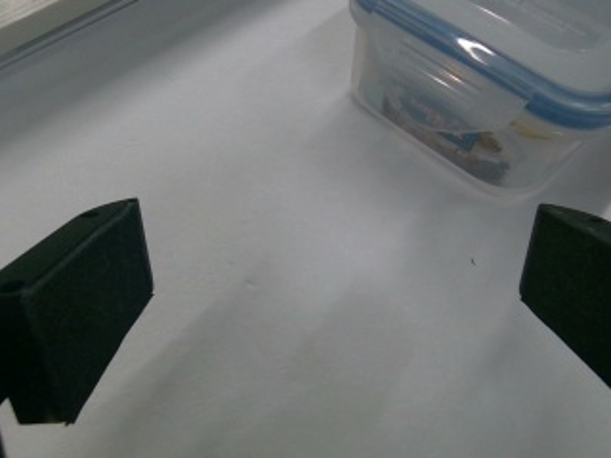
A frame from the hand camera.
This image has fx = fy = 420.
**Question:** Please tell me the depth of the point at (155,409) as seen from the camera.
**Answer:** The camera is 11.2 centimeters from the point at (155,409).

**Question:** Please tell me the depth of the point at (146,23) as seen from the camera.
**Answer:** The camera is 18.9 centimeters from the point at (146,23).

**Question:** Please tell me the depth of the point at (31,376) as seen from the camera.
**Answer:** The camera is 6.3 centimeters from the point at (31,376).

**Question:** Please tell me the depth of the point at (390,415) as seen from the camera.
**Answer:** The camera is 11.2 centimeters from the point at (390,415).

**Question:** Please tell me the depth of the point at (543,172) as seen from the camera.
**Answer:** The camera is 14.2 centimeters from the point at (543,172).

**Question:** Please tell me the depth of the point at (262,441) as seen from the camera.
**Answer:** The camera is 10.9 centimeters from the point at (262,441).

